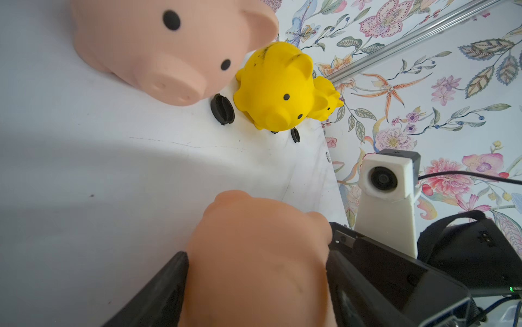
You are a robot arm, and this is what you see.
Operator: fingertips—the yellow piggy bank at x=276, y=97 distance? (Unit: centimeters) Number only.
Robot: 17.0
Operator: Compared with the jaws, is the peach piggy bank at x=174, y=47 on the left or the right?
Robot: left
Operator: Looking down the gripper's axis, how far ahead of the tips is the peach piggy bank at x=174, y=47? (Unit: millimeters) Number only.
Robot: 43
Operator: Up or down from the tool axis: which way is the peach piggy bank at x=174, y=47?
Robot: up
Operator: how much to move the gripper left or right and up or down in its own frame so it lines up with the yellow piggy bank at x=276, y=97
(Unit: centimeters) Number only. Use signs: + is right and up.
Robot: 2.1, 5.2
